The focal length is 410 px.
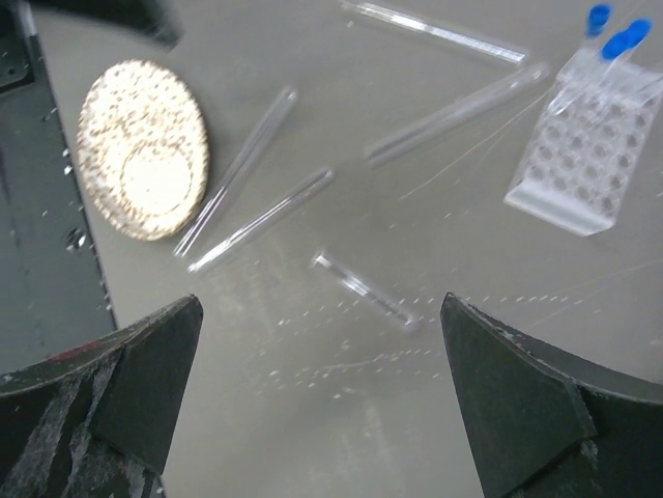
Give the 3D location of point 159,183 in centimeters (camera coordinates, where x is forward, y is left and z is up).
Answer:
(35.6, 15.2, 6.1)

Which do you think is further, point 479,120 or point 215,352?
point 479,120

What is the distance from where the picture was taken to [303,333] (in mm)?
338

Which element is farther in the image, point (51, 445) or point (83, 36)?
point (83, 36)

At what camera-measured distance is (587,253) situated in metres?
0.339

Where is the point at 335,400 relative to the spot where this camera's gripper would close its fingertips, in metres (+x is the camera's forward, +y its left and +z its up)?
(0.180, -0.007, -0.100)

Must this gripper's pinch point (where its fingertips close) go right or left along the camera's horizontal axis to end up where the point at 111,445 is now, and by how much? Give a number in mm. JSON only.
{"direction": "left", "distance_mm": 44}

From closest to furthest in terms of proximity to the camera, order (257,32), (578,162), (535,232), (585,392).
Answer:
(585,392), (578,162), (535,232), (257,32)

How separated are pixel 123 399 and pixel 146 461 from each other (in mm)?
23

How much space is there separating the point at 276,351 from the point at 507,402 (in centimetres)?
25.9

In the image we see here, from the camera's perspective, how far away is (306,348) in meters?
0.336

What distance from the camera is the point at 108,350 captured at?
0.307 ft

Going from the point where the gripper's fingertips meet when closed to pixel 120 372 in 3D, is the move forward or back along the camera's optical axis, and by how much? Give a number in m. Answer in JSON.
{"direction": "back", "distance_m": 0.058}

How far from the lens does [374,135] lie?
0.361m

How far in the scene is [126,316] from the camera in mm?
344

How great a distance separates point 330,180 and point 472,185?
12.3cm

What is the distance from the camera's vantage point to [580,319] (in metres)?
0.331

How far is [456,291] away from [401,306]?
0.048 m

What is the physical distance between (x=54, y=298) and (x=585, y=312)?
449mm

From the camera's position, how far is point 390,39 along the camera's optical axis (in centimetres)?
37.4

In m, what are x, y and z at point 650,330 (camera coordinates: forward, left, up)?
(0.328, -0.261, -0.064)

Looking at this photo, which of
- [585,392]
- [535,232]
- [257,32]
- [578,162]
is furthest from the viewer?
[257,32]

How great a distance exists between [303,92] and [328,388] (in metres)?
0.260

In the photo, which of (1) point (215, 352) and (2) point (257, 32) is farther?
(2) point (257, 32)

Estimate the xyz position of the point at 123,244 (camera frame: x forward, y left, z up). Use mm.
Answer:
(353, 182, 7)

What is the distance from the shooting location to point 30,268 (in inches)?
13.77

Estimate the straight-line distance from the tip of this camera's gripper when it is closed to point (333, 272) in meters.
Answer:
0.195
